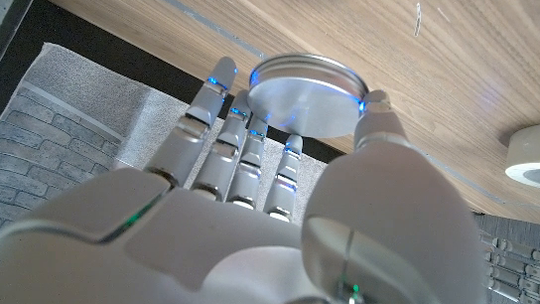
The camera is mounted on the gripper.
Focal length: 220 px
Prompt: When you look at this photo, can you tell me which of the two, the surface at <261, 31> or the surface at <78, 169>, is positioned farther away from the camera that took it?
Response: the surface at <78, 169>

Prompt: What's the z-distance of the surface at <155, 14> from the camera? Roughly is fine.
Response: ~36 cm

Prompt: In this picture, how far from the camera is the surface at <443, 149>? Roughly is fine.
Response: ~42 cm

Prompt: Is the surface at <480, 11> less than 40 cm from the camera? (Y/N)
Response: Y

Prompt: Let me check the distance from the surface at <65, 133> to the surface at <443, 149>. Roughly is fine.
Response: ~74 cm

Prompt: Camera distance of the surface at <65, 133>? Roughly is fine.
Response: ~45 cm

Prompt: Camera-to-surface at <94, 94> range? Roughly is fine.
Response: ~46 cm

